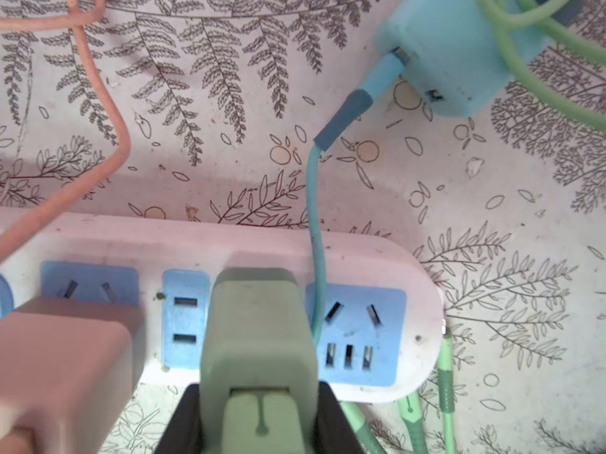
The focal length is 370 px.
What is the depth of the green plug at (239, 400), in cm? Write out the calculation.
Physical span ~ 2.4 cm
Opposite edges: (199, 400), (316, 400)
Apparent span = 316 - 199 = 117 px
Distance from the camera = focal length * physical span / apparent span = 370 * 2.4 / 117 = 7.6 cm
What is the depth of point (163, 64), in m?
0.14
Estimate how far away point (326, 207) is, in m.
0.15
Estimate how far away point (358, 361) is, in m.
0.13
